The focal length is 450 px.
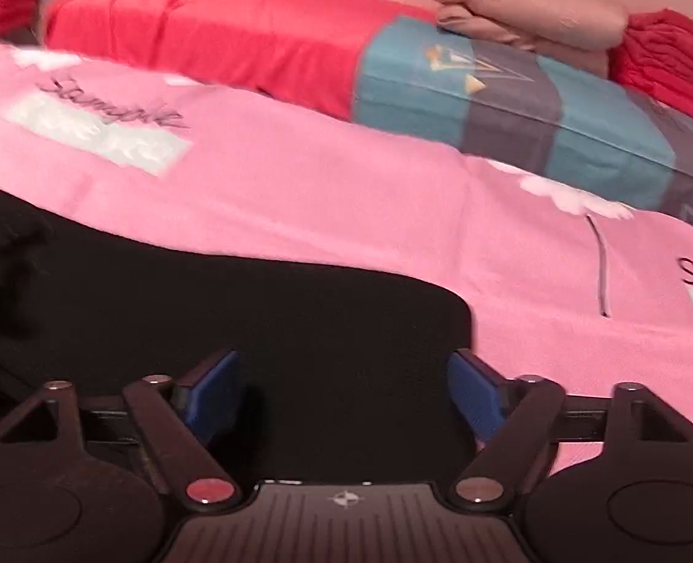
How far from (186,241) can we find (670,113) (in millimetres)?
1175

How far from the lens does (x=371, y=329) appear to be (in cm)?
22.9

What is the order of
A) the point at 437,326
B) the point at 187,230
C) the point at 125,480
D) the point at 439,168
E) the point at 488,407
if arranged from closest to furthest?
the point at 125,480, the point at 488,407, the point at 437,326, the point at 187,230, the point at 439,168

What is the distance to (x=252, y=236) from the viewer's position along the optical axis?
0.30 meters

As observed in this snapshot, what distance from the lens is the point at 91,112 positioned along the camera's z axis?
14.59 inches

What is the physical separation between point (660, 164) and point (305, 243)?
76.3 centimetres

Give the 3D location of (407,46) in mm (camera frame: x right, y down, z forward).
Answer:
(119, -449, 798)

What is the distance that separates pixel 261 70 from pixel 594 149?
0.65 metres

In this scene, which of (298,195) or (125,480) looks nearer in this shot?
(125,480)

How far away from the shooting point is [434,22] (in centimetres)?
104.8

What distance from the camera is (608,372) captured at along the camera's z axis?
0.804 feet

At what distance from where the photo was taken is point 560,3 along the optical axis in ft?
2.75

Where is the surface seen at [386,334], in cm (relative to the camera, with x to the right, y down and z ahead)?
(2.0, 2.6, 22.4)

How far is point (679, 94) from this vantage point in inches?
37.44

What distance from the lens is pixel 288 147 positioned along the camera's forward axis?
37.2cm

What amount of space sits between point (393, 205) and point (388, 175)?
3.7cm

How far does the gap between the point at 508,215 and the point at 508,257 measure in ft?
0.16

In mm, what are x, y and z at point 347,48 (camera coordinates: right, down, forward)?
(2, -427, 773)

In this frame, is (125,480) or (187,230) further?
(187,230)

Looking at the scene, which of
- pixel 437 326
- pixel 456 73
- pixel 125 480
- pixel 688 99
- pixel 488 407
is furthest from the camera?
pixel 688 99

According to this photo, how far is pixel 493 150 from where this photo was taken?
0.78 meters

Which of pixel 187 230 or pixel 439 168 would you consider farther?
pixel 439 168
